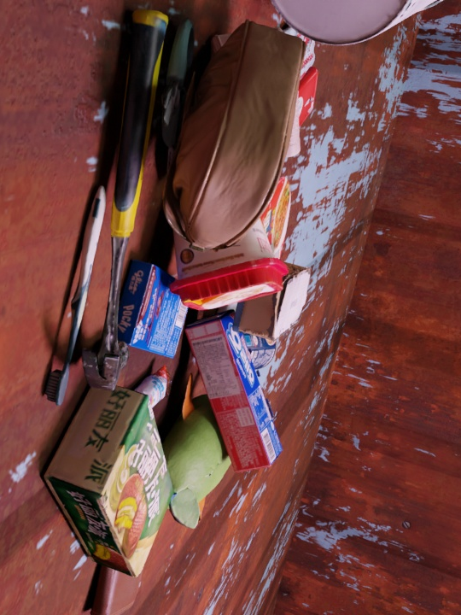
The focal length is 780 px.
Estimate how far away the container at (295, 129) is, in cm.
82.8
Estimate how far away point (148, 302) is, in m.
0.830
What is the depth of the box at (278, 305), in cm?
101.7
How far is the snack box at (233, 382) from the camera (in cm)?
102.6
